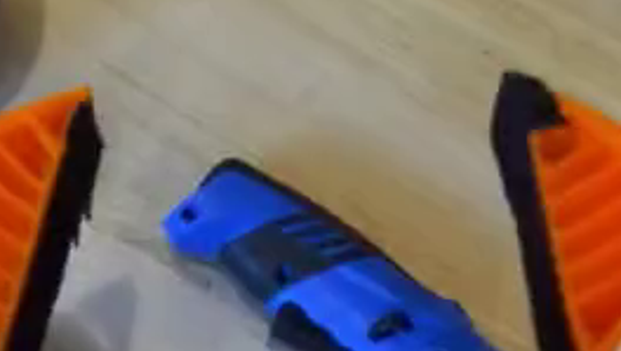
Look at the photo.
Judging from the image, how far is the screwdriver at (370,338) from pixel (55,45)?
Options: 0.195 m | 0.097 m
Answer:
0.195 m
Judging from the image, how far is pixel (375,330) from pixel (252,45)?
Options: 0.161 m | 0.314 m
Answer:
0.161 m
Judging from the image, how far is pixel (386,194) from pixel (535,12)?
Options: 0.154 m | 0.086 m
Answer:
0.154 m
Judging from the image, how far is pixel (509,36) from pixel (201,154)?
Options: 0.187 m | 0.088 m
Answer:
0.187 m
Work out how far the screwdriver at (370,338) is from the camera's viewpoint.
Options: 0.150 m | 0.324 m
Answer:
0.324 m
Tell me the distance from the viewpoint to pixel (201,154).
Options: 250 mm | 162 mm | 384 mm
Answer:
384 mm
